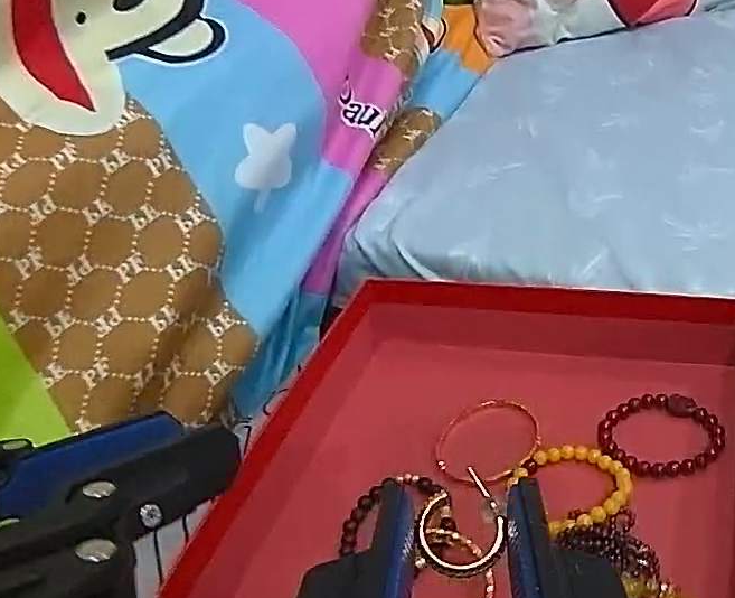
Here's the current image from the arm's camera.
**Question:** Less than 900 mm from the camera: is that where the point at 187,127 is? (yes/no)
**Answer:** Yes.

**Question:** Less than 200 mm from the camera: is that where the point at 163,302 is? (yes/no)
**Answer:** No.

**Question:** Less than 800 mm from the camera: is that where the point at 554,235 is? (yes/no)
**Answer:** Yes.

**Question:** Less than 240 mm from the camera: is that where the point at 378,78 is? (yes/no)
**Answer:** No.

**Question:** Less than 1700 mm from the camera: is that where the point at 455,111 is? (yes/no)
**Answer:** Yes.

